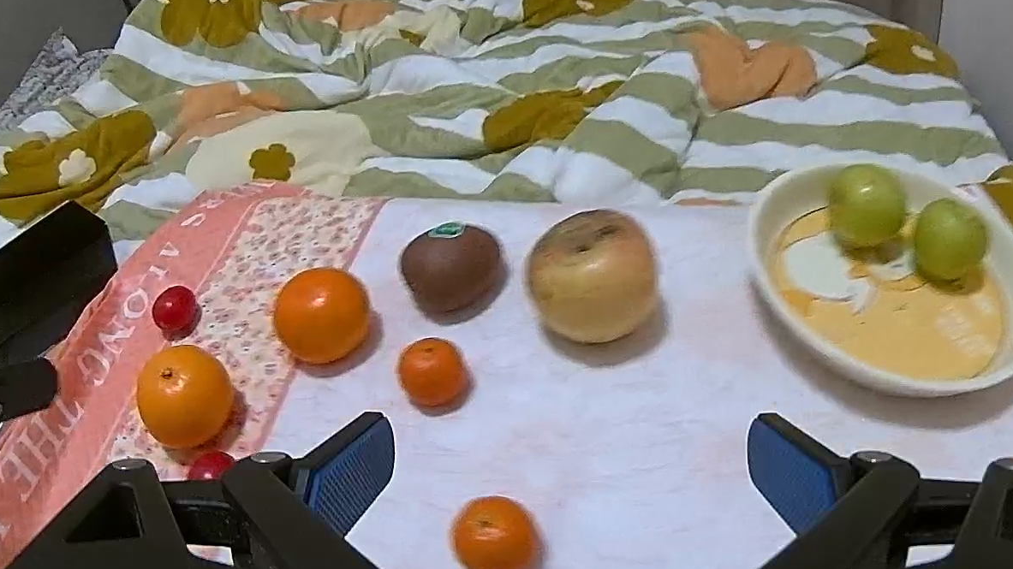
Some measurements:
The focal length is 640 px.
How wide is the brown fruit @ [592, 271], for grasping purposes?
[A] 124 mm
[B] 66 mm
B

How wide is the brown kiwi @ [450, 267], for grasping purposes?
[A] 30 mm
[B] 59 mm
B

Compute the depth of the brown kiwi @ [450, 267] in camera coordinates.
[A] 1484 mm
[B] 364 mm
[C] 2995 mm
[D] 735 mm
B

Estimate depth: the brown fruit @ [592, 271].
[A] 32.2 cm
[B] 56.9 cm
A

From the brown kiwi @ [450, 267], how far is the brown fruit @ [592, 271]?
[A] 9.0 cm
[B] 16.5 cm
A

